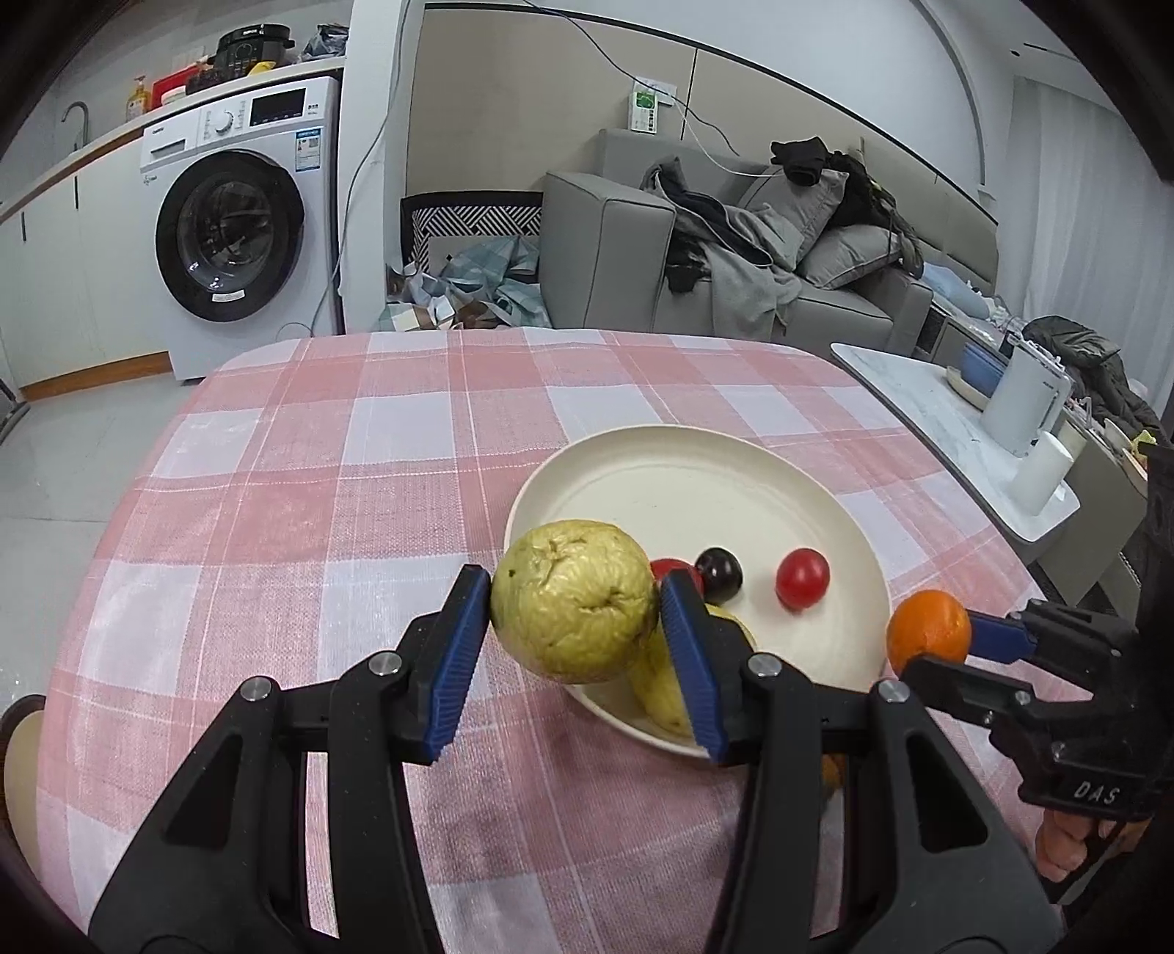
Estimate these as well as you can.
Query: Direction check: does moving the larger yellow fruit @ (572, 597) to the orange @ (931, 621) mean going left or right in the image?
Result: right
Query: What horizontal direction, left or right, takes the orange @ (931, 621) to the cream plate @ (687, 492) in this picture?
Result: left
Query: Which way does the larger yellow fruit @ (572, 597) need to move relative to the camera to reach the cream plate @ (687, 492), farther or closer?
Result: farther
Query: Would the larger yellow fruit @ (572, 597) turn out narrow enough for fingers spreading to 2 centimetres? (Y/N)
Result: N
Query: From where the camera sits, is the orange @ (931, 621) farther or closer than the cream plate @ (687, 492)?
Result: closer
